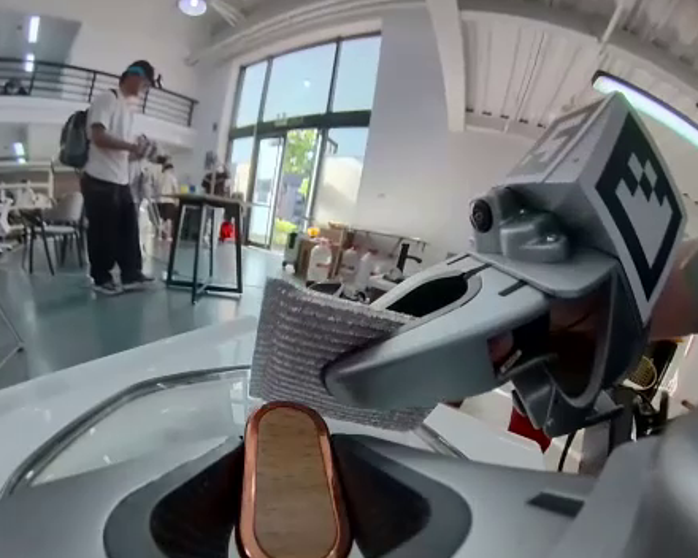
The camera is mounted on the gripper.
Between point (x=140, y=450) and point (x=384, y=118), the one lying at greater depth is point (x=384, y=118).
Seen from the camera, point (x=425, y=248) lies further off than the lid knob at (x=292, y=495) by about 3.19 meters.
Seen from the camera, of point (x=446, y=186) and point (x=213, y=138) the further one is point (x=213, y=138).
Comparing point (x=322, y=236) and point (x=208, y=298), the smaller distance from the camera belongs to point (x=208, y=298).
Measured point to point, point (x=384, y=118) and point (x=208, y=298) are 3.35 meters apart.
